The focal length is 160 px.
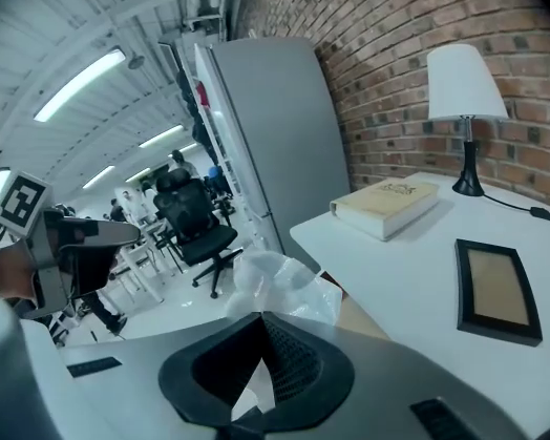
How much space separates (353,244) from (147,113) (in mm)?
4318

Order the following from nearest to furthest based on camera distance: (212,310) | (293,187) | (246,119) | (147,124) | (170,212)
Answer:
1. (246,119)
2. (293,187)
3. (212,310)
4. (170,212)
5. (147,124)

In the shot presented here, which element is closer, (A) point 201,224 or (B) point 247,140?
(B) point 247,140

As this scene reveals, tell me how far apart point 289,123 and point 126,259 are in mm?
1765

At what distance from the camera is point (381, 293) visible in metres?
0.172

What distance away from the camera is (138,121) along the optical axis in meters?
2.541

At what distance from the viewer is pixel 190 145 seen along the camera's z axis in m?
3.759

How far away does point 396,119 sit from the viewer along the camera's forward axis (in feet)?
1.677

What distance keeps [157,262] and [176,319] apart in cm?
132.5

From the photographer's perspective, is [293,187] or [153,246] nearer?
[293,187]

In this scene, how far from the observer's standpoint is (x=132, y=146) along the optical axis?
122.65 inches

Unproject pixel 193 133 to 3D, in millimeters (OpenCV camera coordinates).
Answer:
(-596, -653, 1037)

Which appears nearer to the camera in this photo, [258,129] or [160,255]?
[258,129]

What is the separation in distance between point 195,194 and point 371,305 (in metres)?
1.650

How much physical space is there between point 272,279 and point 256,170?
2.033 ft

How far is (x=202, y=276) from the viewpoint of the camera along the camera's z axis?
1.460 m

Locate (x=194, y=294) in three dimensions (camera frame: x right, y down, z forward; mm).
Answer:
(-801, 738, 1375)

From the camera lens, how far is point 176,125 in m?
3.344

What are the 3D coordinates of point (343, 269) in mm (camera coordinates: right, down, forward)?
(110, 77, 234)

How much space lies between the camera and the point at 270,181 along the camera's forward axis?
709 mm

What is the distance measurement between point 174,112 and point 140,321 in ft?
14.142

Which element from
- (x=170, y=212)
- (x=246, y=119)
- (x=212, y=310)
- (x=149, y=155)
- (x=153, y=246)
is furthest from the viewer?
(x=149, y=155)

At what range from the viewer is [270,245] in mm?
899
